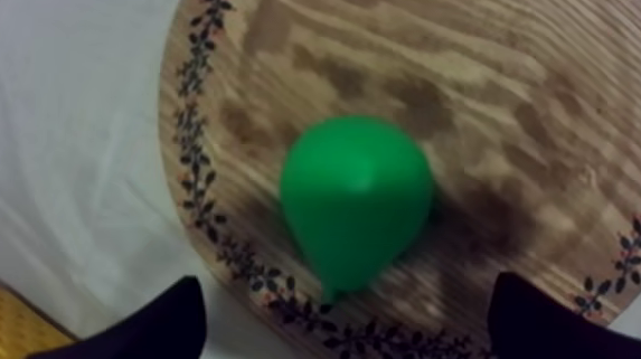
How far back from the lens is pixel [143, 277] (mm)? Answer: I'd say 294 mm.
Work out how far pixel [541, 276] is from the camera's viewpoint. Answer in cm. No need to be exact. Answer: 22 cm, roughly.
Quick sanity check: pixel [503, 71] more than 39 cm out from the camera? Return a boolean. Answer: false
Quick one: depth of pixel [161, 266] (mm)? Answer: Roughly 290 mm.
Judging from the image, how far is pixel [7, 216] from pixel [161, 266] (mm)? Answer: It's about 191 mm.
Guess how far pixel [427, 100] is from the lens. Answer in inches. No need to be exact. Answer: 9 in, roughly.
